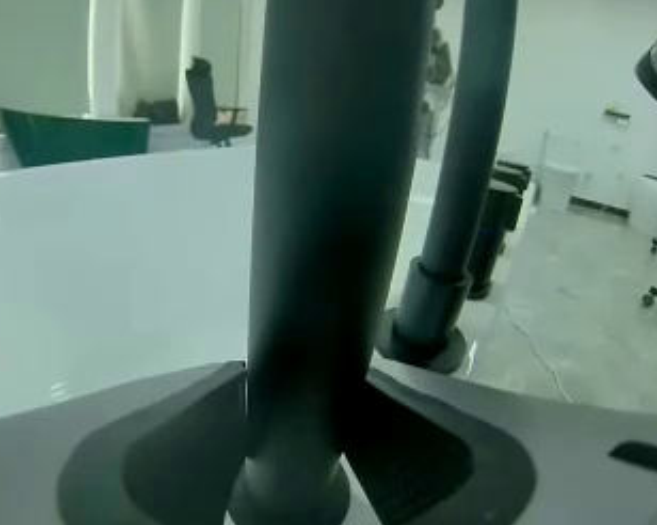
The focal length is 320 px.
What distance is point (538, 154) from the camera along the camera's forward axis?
3.36m

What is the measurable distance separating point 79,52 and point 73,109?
1.902 ft

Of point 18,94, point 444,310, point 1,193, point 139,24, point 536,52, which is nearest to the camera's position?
point 444,310

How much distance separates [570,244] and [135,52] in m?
4.25

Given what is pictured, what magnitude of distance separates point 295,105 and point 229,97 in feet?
13.76

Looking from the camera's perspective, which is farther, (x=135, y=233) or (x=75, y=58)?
(x=75, y=58)

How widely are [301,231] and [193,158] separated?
30.17 inches

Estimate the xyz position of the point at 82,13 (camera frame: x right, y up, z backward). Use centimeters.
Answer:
(-228.4, 225.8, -188.8)

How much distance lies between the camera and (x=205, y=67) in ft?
8.98

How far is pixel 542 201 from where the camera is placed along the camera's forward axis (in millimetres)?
2927

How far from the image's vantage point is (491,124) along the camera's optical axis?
0.13 meters

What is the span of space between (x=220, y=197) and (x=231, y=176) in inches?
2.89

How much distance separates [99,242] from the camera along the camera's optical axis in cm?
56.0

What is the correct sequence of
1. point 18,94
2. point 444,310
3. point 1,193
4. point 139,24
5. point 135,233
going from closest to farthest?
1. point 444,310
2. point 1,193
3. point 135,233
4. point 18,94
5. point 139,24

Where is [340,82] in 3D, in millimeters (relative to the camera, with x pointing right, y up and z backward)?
(4, 39, -64)

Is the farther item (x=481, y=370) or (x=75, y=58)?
(x=75, y=58)

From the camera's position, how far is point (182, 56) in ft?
9.39

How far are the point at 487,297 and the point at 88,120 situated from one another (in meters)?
2.69

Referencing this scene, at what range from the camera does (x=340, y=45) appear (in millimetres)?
61

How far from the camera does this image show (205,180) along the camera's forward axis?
751 millimetres

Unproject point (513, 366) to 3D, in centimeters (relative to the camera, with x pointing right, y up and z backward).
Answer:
(61.4, -35.9, -103.7)

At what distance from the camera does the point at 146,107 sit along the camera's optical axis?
2.78 meters

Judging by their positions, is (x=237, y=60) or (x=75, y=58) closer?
(x=75, y=58)
